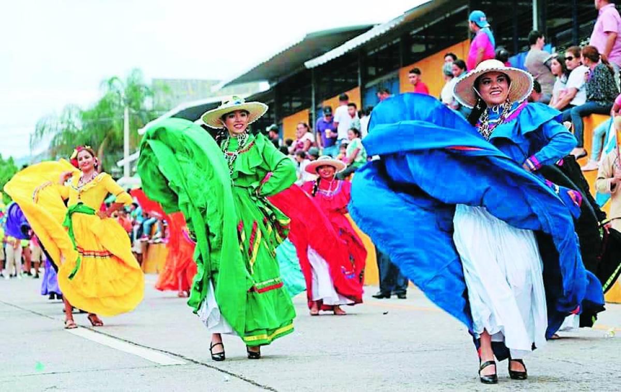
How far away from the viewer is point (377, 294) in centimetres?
1581

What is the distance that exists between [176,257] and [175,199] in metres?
9.43

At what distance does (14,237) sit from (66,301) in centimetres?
440

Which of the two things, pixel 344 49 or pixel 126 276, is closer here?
pixel 126 276

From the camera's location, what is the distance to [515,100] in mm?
6688

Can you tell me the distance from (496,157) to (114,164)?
5711 cm

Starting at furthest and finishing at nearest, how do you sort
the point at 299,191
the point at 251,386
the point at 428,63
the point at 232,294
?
the point at 428,63 → the point at 299,191 → the point at 232,294 → the point at 251,386

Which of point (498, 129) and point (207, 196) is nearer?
point (498, 129)

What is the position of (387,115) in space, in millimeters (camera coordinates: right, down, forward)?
(475, -497, 6555)

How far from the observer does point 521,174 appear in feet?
20.1

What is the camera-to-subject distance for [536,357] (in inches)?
296

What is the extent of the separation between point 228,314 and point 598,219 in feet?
10.6

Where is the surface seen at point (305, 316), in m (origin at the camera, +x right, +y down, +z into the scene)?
(-0.06, 1.41, 12.47)

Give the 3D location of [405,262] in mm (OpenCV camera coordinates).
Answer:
(567, 397, 6367)

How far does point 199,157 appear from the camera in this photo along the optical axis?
7938mm

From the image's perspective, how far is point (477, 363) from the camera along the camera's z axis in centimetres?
718

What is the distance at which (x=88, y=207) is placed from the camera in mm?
11742

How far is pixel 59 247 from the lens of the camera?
11734 millimetres

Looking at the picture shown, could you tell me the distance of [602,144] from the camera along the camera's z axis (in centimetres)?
1275

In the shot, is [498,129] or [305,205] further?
[305,205]

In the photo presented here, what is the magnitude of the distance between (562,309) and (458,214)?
32.7 inches

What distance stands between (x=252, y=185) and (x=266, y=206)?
21 cm

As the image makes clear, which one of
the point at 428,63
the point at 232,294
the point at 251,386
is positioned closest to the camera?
the point at 251,386
